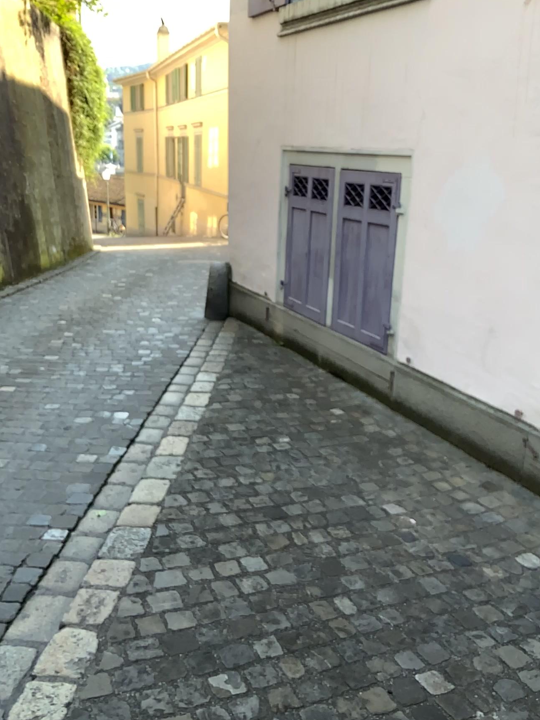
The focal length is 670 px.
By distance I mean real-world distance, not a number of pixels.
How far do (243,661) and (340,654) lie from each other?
0.31 meters

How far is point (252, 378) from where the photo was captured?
183 inches

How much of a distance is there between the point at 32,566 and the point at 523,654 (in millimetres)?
1690

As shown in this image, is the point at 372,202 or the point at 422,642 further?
the point at 372,202

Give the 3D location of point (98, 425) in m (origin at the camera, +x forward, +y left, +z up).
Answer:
(3.72, 0.94, -0.36)

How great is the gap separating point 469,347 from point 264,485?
1396 millimetres

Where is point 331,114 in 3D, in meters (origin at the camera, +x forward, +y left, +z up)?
(4.60, -0.42, 1.70)

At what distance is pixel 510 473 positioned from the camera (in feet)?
11.1

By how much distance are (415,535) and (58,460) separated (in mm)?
1723

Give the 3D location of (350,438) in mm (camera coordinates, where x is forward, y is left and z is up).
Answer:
(3787, -450, -440)

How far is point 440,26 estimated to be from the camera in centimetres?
353

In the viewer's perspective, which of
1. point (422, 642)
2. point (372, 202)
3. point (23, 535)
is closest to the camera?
point (422, 642)

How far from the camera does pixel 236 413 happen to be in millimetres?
3965

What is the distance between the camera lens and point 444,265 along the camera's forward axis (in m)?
3.74

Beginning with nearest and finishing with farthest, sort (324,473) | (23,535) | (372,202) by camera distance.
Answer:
(23,535), (324,473), (372,202)

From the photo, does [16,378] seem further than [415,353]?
Yes

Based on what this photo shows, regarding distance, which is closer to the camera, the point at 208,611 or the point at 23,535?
the point at 208,611

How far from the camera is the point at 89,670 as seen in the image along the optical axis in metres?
1.90

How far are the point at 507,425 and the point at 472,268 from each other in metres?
0.84

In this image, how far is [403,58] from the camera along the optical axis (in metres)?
3.84

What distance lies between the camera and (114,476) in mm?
3142

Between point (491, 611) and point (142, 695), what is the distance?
49.1 inches

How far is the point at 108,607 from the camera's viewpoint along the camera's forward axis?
7.10 feet
